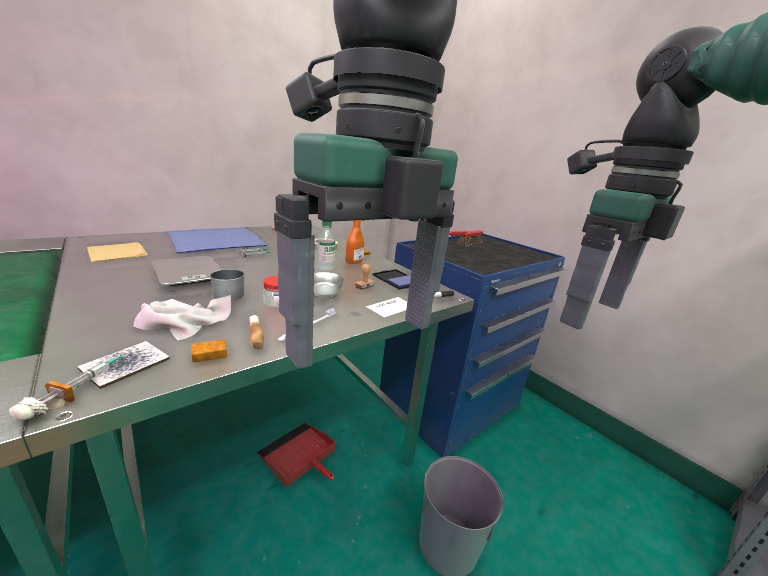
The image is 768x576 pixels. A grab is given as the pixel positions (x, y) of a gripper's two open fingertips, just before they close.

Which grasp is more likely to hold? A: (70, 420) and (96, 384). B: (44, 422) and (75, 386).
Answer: B

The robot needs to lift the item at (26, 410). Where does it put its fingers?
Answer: [[40, 389], [47, 420]]

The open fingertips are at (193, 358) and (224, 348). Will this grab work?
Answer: No

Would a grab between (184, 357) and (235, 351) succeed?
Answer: Yes

